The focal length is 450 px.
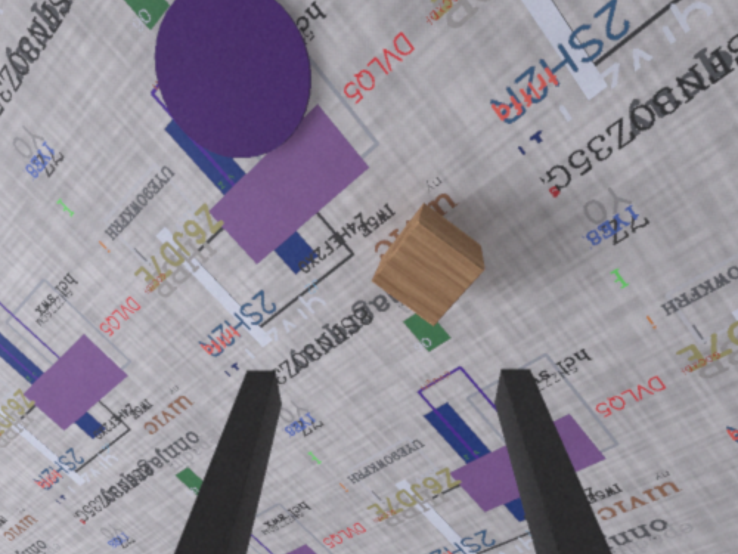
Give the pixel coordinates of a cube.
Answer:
[430,265]

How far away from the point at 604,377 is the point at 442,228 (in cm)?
14.3

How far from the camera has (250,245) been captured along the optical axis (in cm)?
28.2

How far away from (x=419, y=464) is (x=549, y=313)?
14.6 centimetres

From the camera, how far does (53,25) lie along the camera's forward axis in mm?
253

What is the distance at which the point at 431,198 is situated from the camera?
251 mm

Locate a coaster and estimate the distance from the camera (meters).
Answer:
[232, 68], 0.240 meters

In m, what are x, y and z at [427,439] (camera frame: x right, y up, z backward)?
(0.041, -0.114, -0.313)

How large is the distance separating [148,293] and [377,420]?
0.180 m

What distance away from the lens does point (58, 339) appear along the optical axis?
33.9cm

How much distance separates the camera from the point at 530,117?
0.227 metres

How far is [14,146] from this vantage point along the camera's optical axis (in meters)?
0.286

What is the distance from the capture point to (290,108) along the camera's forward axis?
9.56 inches

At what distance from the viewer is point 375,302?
28.1 cm

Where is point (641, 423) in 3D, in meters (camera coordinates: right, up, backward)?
(0.171, -0.092, -0.279)
